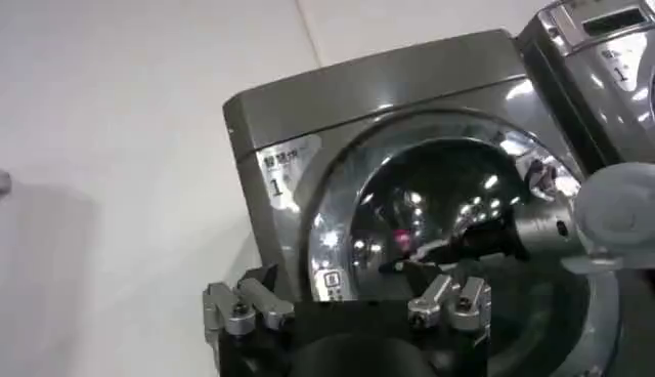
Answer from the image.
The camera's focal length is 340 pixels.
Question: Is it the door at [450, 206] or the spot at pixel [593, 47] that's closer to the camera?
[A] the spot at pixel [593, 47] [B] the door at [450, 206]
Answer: [B]

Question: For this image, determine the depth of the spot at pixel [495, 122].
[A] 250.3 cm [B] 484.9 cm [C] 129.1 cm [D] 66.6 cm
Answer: [D]

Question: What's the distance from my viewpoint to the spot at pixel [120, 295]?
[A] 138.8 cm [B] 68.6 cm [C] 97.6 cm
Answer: [A]

